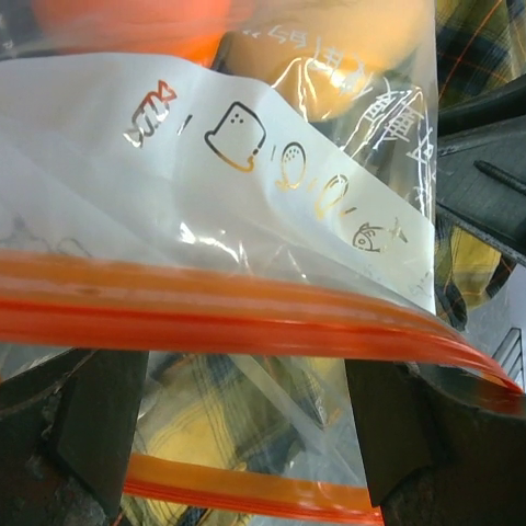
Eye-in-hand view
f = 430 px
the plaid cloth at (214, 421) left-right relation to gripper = left
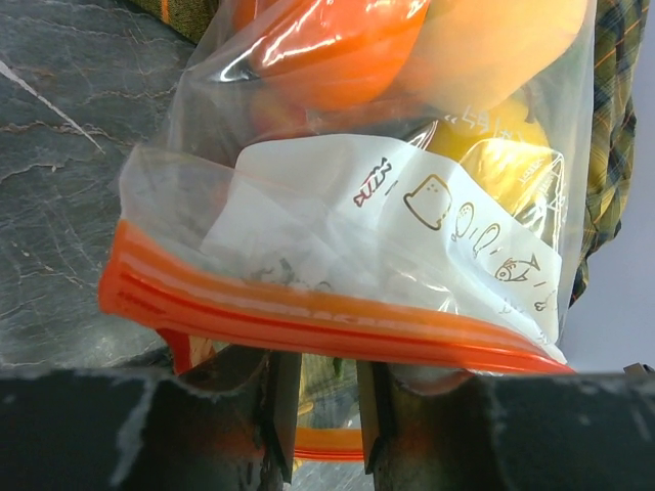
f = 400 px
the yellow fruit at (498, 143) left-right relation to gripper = right
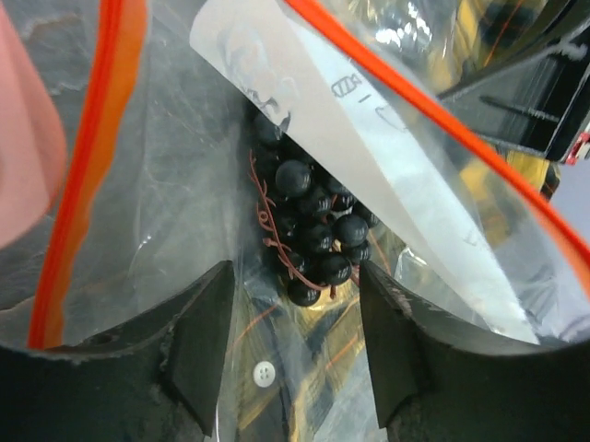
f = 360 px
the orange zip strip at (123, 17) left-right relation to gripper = left
